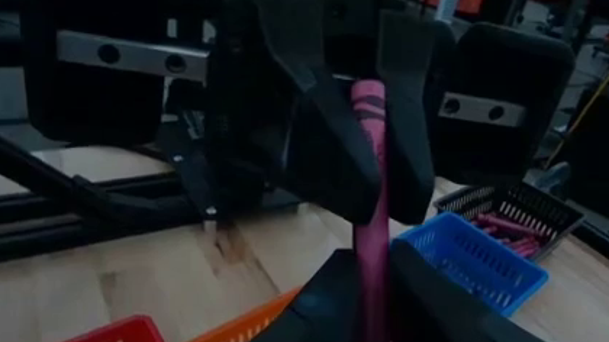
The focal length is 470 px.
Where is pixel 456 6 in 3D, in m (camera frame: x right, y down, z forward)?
(1.488, -1.609, 4.582)

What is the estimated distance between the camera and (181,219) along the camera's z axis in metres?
0.474

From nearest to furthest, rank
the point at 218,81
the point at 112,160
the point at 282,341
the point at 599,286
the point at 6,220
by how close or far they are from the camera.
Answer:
1. the point at 282,341
2. the point at 218,81
3. the point at 6,220
4. the point at 599,286
5. the point at 112,160

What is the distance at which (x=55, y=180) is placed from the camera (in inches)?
15.63

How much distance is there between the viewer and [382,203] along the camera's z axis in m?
0.103

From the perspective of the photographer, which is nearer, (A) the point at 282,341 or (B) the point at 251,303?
(A) the point at 282,341

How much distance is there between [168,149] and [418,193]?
0.489 m

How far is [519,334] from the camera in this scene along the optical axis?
63 millimetres

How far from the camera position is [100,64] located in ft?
0.502

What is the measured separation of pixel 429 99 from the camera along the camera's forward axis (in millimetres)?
177

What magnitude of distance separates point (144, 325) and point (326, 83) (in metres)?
0.245

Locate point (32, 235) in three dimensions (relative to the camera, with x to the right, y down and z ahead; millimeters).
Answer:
(-234, 56, 413)

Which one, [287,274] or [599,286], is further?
[599,286]

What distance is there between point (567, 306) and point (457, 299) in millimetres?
464

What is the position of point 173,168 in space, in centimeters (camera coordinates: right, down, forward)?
(-14.5, -0.2, 53.0)

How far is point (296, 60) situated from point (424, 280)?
0.240 feet

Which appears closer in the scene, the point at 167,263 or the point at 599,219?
the point at 167,263

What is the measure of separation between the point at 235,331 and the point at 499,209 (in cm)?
40.2

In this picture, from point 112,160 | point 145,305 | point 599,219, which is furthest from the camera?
point 599,219

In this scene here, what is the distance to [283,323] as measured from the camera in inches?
2.69

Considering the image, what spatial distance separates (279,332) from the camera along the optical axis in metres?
0.066

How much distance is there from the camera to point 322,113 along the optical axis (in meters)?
0.111

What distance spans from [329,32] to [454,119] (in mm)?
66
